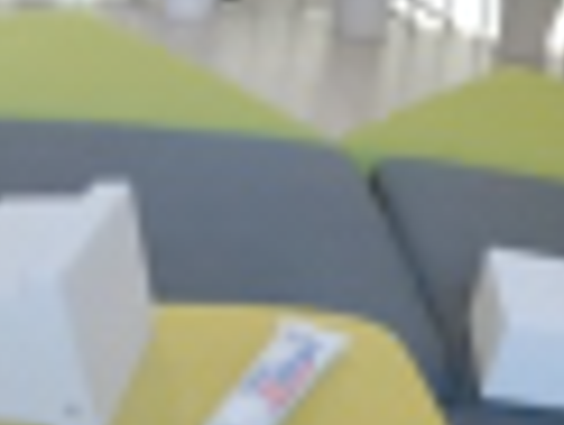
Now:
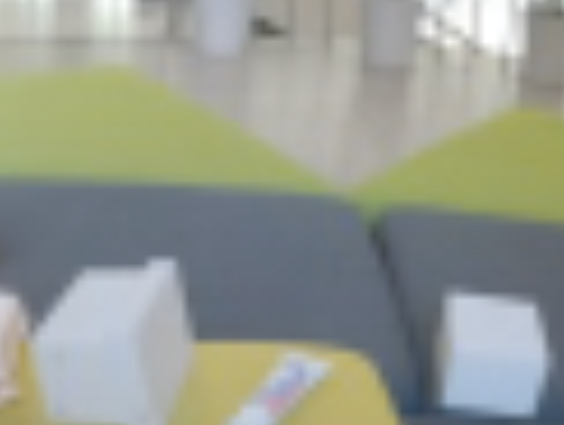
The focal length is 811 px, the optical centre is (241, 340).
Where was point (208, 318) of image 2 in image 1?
[169, 275]
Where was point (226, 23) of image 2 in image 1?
out of view
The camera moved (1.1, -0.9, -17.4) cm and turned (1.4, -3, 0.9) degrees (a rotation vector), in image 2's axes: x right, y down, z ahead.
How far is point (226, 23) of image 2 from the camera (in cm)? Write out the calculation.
Match in image 1: out of view, so can't triangulate
Depth: about 374.4 cm
